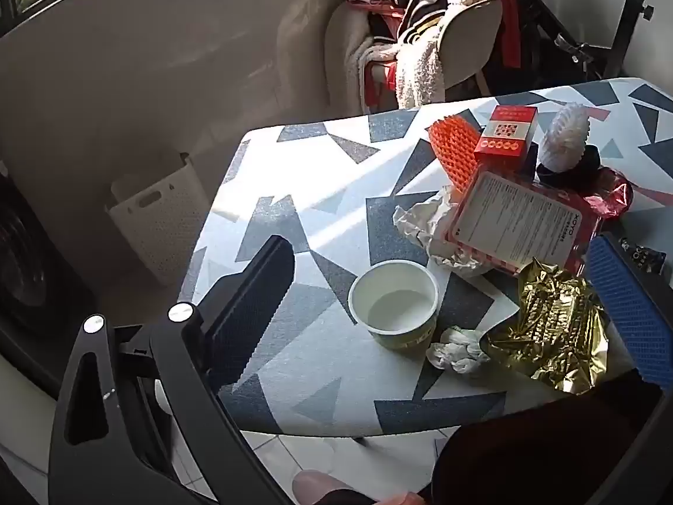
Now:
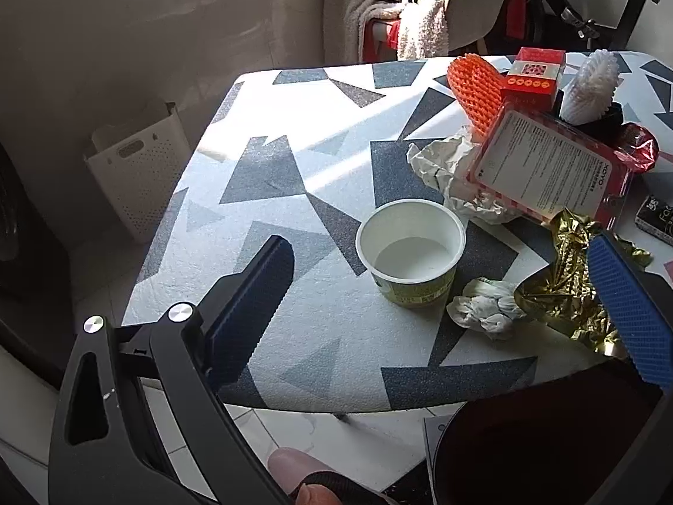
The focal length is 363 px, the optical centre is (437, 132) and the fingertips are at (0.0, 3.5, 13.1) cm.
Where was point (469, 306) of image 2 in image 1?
[442, 352]
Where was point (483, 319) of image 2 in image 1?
[453, 362]
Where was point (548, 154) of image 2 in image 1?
[520, 210]
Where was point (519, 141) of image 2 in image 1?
[492, 201]
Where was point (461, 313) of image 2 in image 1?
[436, 357]
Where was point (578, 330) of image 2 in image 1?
[539, 370]
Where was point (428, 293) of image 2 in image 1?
[411, 339]
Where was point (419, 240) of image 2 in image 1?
[405, 293]
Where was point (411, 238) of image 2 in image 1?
[399, 291]
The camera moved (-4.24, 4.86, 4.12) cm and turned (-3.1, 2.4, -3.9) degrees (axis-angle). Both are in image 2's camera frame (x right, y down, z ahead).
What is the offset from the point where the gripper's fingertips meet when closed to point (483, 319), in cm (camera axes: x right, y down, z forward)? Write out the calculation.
In image 1: (453, 362)
Lens distortion: too large to triangulate
Estimated depth: about 23.3 cm
Right of the camera: about 3.2 cm
Down from the camera: about 13.4 cm
Offset = (right, down, depth) - fingertips = (3.2, 13.4, 23.3) - (0.0, 3.5, 13.1) = (3.2, 9.9, 10.2) cm
Is that point where the fingertips would close? no
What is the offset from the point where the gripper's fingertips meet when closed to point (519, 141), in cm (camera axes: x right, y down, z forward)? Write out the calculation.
In image 1: (492, 201)
Lens distortion: small
Corrected for the turn = (492, 201) rotated by (3.1, -2.4, 3.9) degrees = (472, 184)
Parallax in x = 472 - 519 = -47 px
Pixels from centre = 472 - 437 = 35 px
Depth = (focal length * move right - pixels from centre * move ahead) / parallax = (363 * (-4.24) - 35 * 4.12) / (-47) = (-1539.12 - 144.2) / (-47) = -1683.32 / (-47) = 35.8 cm
Right of the camera: about 8.2 cm
Down from the camera: about 1.0 cm
Offset = (right, down, depth) - fingertips = (8.2, 1.0, 35.8) - (0.0, 3.5, 13.1) = (8.2, -2.5, 22.7) cm
Is that point where the fingertips would close? no
